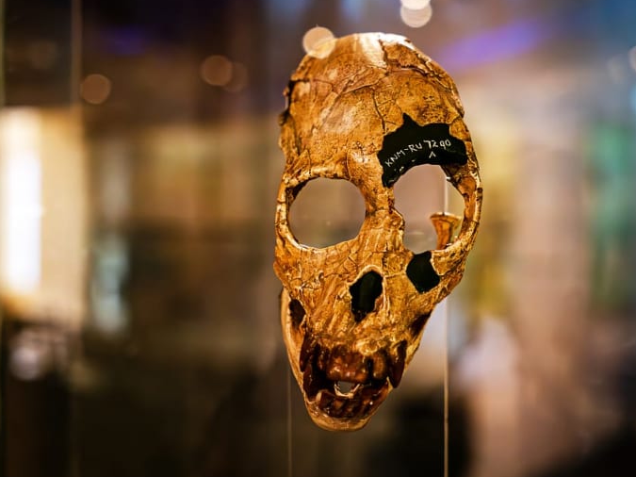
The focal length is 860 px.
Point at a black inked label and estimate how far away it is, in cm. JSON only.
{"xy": [418, 148], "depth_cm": 24.7}
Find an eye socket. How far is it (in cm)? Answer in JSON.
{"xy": [424, 204], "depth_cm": 32.3}
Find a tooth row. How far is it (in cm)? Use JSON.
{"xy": [353, 362], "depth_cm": 23.5}
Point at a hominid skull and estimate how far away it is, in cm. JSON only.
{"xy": [373, 268], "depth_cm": 24.1}
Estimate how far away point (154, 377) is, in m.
0.352
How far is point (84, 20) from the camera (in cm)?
34.5
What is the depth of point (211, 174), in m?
0.353
